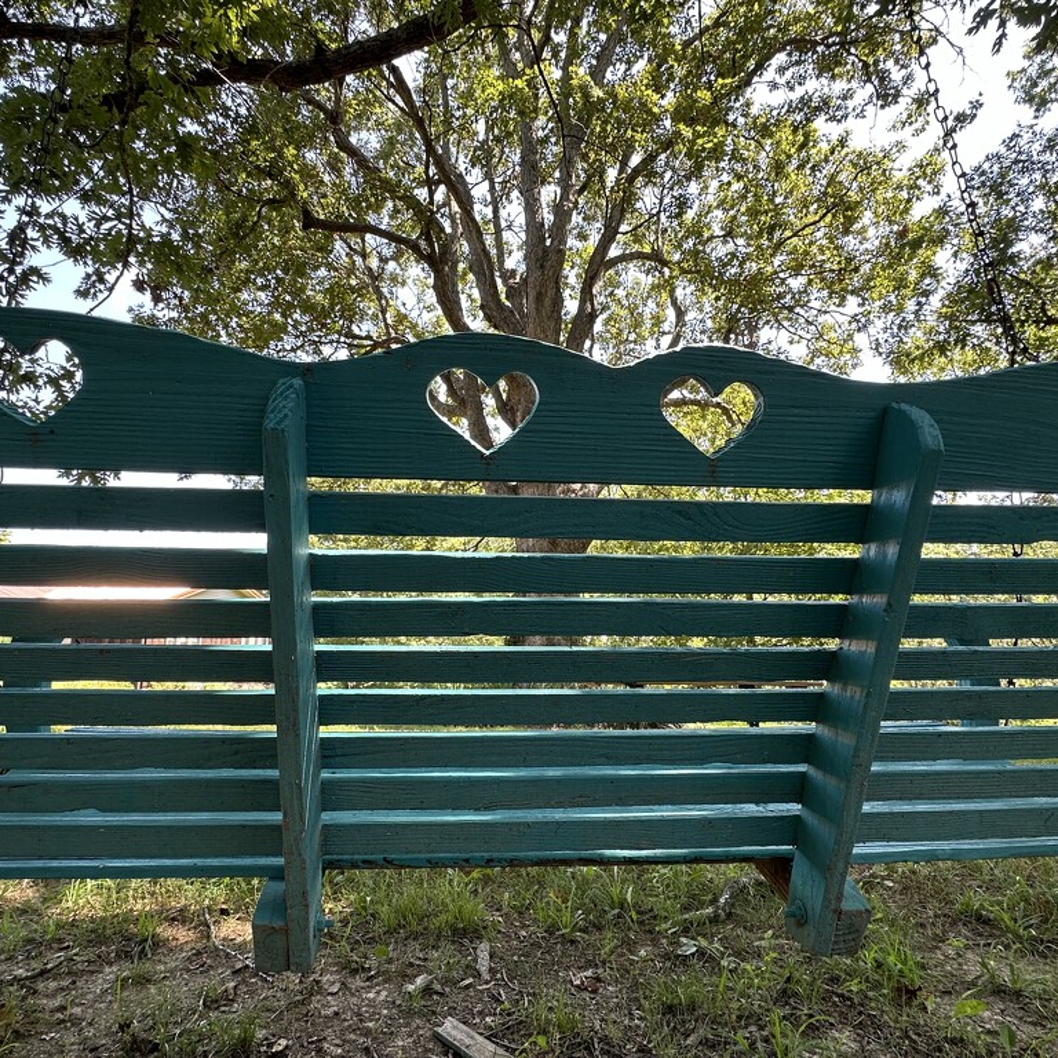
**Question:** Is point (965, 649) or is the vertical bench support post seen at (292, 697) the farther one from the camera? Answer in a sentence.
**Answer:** Of the pair point (965, 649) and the vertical bench support post seen at (292, 697), the one farther out is point (965, 649).

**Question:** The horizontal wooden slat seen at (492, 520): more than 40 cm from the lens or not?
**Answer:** Yep

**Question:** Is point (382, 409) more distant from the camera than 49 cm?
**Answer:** Yep

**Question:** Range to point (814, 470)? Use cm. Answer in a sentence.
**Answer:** The camera sees point (814, 470) at a depth of 78.3 cm.

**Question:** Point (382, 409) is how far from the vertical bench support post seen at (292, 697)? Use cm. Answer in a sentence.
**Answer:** The vertical bench support post seen at (292, 697) and point (382, 409) sit about 31.9 cm from each other.

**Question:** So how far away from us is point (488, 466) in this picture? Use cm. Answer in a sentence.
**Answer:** From the viewpoint of this photo, point (488, 466) is 73.5 cm away.

